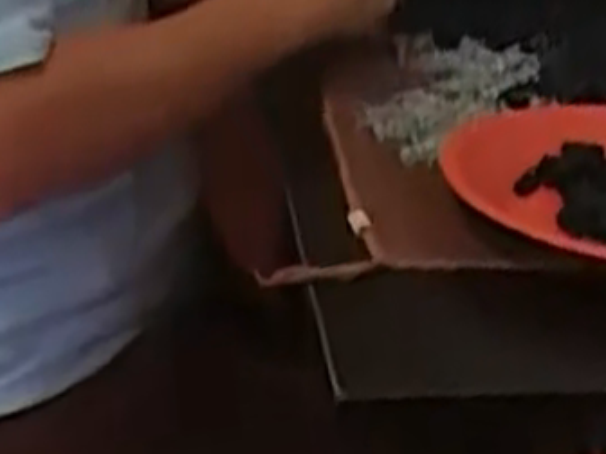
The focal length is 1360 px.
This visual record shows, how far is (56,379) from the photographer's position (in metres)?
0.915

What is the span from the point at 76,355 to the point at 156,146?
0.175m

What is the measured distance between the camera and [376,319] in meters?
0.648

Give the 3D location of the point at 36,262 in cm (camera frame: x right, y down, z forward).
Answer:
(-16.2, 2.1, 83.5)

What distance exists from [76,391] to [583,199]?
0.379 m

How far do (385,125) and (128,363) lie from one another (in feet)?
0.733

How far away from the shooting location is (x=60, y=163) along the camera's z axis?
771mm

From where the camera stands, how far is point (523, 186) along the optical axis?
27.92 inches

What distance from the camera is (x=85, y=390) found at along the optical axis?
2.880 ft

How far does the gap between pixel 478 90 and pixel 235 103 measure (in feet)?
0.493

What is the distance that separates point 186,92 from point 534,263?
0.255 metres

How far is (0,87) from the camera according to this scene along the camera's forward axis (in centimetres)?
67.7

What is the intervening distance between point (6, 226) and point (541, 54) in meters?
0.359

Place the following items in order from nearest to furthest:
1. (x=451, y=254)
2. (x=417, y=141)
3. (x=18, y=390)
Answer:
(x=451, y=254) → (x=417, y=141) → (x=18, y=390)

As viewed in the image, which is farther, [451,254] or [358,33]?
[358,33]

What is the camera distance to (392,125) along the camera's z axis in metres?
0.792

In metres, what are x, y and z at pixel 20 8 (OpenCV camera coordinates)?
(-0.141, -0.110, 0.686)

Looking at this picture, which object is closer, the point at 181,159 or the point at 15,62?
the point at 15,62

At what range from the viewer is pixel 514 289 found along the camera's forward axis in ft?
2.096

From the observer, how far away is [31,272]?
84.1cm

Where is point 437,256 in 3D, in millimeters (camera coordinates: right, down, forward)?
(65, 14, 656)

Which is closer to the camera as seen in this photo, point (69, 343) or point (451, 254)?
point (451, 254)

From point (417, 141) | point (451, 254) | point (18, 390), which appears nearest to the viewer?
point (451, 254)
